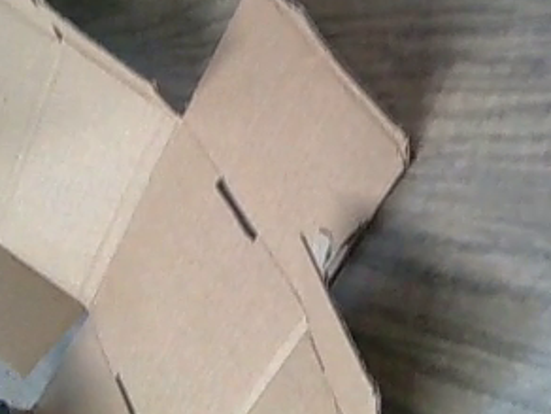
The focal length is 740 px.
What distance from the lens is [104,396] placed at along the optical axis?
0.322 metres

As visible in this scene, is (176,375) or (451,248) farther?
(176,375)

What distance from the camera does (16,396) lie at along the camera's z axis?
1.326ft

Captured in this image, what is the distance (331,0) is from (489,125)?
7.3 cm

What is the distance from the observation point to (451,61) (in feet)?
0.613

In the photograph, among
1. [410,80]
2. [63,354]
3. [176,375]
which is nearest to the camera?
[410,80]

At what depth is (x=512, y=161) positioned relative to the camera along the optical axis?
0.172 metres

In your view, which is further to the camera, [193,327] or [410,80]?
[193,327]

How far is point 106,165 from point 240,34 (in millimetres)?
86

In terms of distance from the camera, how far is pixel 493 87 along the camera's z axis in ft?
0.579

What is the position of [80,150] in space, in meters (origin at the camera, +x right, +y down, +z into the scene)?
(-0.079, -0.023, 0.309)

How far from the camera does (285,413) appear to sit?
22.6 cm

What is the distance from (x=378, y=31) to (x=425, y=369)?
9.5 centimetres

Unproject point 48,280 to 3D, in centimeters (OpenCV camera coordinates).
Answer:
(-10.1, 3.3, 34.1)

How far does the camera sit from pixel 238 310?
0.829 ft

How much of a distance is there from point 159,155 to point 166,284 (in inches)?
2.01

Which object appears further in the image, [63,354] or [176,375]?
[63,354]

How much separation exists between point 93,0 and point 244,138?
14.5cm

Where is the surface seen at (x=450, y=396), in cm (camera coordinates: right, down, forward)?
(4.4, 4.7, 18.4)

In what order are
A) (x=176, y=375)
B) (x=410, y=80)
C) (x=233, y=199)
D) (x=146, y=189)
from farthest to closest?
(x=146, y=189), (x=176, y=375), (x=233, y=199), (x=410, y=80)

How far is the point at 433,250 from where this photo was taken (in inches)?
7.47

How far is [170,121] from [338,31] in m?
0.094

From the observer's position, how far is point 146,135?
0.296m
